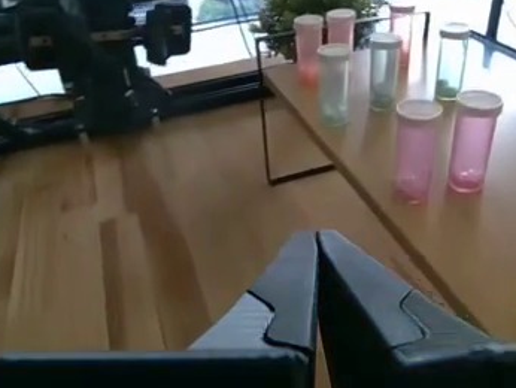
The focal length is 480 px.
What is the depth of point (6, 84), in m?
0.90
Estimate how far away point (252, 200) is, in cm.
56.2
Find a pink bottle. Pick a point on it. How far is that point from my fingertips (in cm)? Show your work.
Where the fingertips would meet: pixel (322, 247), depth ≈ 10.9 cm
Pink bottle: pixel (479, 106), depth ≈ 28.0 cm
Forward = object depth - fingertip depth = 28.0 - 10.9 = 17.1 cm
Right of the fingertips ≈ 10.8 cm
Down from the fingertips ≈ -5.2 cm
Distance = sqrt(forward^2 + right^2 + down^2) = sqrt(17.1^2 + 10.8^2 + (-5.2)^2) = 20.9 cm
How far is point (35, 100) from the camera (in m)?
0.83
